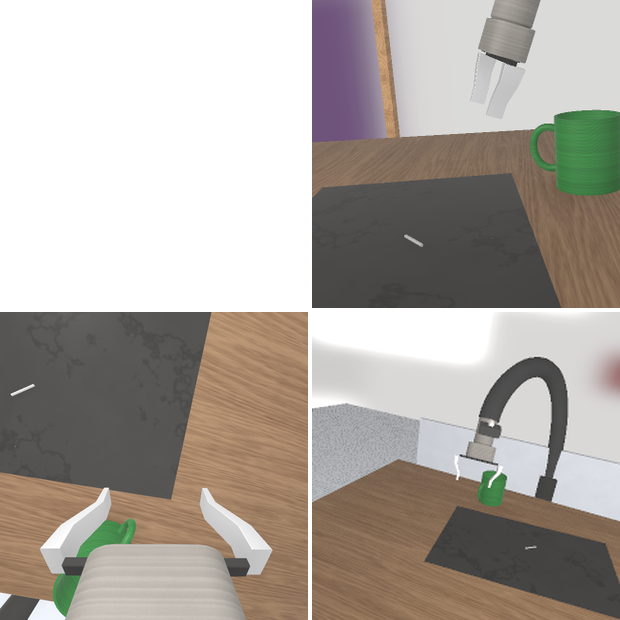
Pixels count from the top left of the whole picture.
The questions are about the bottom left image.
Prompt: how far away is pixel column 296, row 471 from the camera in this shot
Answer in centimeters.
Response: 29.7 cm.

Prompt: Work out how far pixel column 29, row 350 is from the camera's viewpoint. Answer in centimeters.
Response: 23.4 cm.

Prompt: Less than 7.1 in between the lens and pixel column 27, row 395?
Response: No.

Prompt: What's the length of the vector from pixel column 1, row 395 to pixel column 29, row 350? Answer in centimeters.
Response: 7.4 cm.

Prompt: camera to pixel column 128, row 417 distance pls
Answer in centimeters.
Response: 25.9 cm.

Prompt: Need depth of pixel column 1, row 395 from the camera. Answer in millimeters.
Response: 240 mm.

